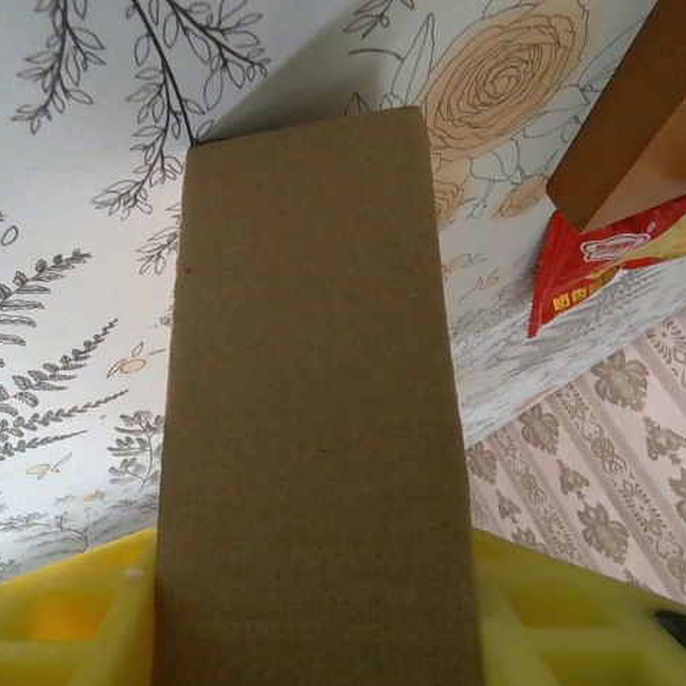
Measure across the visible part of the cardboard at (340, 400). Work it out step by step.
True size ≈ 3.9 cm
Edges: (167, 400), (456, 400)
Apparent size = 456 - 167 = 289 px
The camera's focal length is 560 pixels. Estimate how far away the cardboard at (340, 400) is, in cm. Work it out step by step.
Distance from the camera = focal length * true size / apparent size = 560 * 3.9 / 289 = 7.6 cm
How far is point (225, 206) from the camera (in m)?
0.087
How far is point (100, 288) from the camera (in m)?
0.123
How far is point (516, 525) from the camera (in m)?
0.775
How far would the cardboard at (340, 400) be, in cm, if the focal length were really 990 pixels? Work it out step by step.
Distance from the camera = focal length * true size / apparent size = 990 * 3.9 / 289 = 13.4 cm
